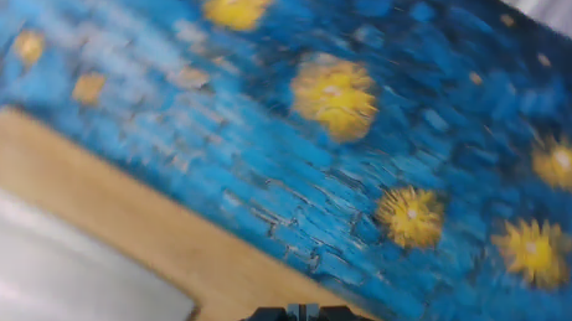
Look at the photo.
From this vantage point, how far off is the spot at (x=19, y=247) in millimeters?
Approximately 410mm.
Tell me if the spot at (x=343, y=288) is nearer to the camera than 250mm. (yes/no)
No.
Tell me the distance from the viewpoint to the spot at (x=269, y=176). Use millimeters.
Roughly 418mm.
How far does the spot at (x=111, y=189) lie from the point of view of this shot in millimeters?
Roughly 409mm from the viewpoint.
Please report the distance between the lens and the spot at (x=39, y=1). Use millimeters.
425mm.
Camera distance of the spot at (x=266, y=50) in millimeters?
I'd estimate 417mm.
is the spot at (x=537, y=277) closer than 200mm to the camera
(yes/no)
No.
